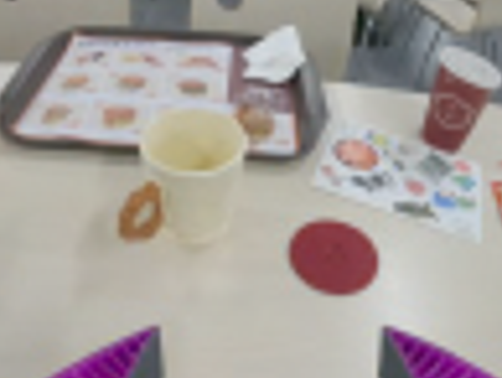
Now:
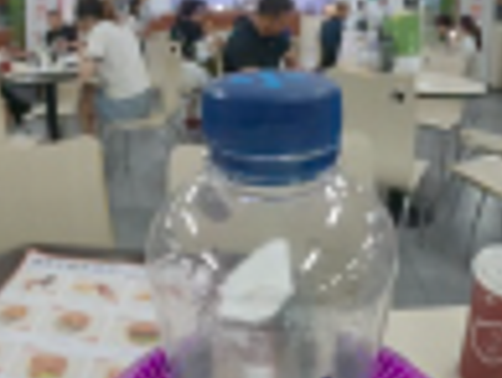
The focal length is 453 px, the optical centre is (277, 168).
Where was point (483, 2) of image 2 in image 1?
out of view
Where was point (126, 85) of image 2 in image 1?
out of view
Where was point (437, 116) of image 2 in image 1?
out of view
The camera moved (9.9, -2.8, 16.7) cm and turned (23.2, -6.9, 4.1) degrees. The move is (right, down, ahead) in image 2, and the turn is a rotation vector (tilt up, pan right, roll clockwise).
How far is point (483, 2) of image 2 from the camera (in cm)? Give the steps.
Match in image 1: out of view, so can't triangulate
Depth by eye: about 610.2 cm
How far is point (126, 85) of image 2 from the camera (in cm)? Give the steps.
Match in image 1: out of view, so can't triangulate
Depth by eye: about 243.1 cm
